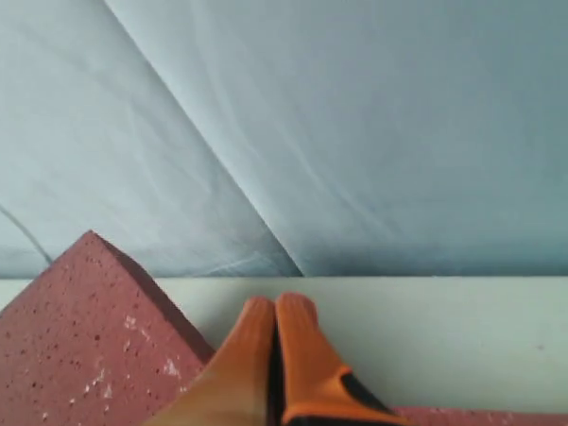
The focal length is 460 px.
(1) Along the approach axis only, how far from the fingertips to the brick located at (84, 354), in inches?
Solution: About 3.0 in.
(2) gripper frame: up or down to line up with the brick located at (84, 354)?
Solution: Down.
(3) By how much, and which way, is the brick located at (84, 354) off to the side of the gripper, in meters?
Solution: 0.087 m to the left.
